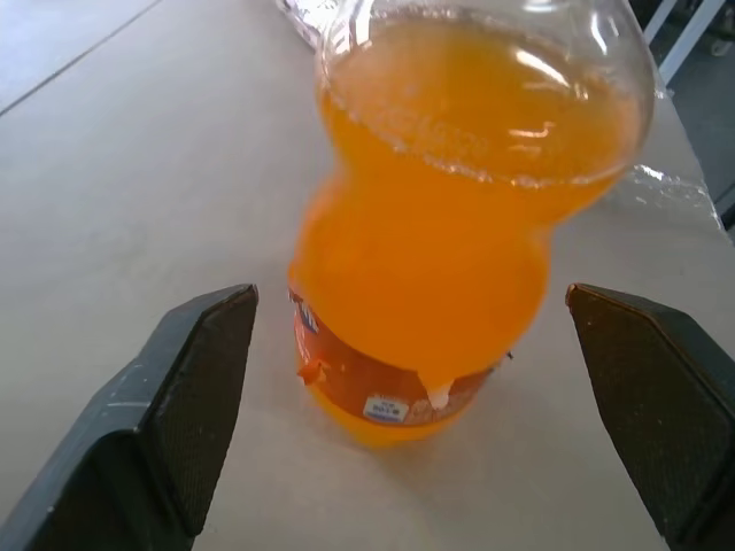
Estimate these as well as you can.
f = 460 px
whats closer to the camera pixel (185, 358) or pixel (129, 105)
Pixel (185, 358) is closer.
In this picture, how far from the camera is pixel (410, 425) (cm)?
Its depth is about 12.1 centimeters.
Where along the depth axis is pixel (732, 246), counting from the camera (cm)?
21.1 centimeters, roughly.
